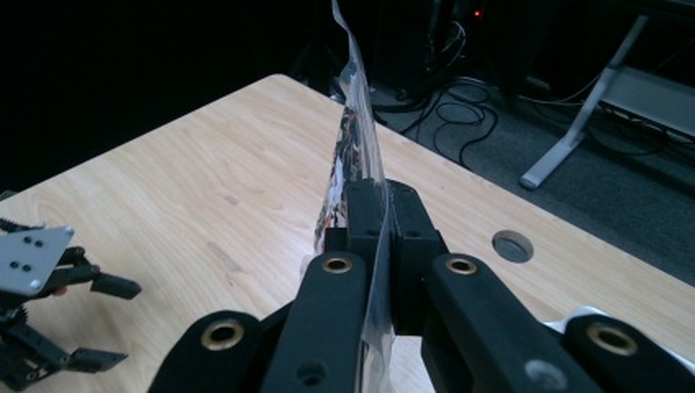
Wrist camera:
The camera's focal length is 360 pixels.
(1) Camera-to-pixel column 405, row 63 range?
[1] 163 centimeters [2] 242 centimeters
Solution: [1]
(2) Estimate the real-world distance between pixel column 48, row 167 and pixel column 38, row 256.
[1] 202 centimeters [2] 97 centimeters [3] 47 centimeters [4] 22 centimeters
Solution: [2]
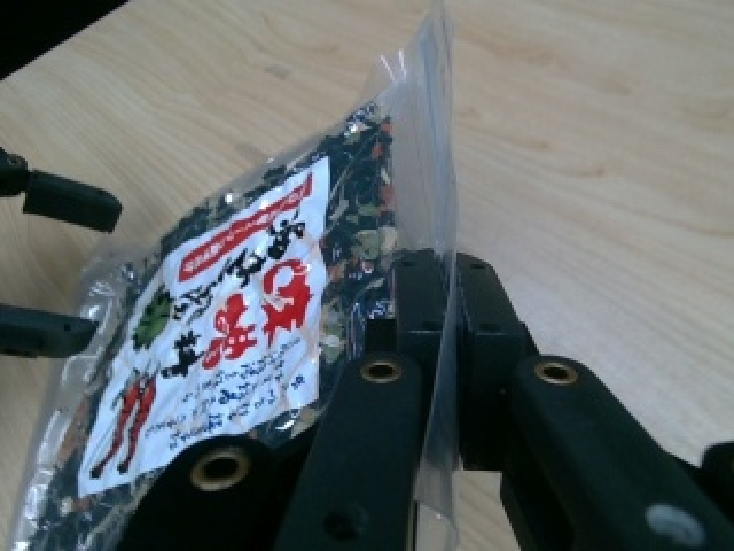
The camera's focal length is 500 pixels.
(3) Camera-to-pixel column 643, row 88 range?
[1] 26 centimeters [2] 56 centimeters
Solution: [1]
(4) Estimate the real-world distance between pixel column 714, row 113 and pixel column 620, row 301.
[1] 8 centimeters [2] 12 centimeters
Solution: [2]
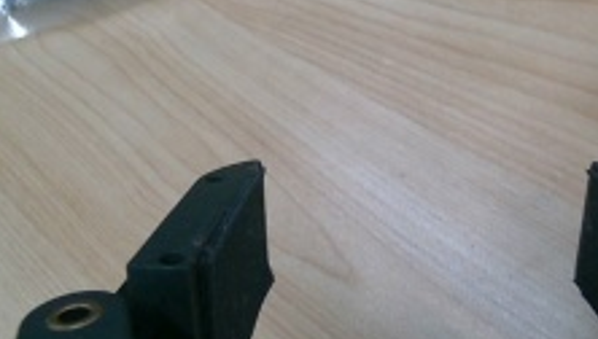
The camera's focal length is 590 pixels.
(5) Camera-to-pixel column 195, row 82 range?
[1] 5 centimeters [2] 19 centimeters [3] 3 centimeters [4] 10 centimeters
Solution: [2]
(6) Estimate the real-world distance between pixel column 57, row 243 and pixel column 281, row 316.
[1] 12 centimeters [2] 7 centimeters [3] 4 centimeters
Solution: [2]
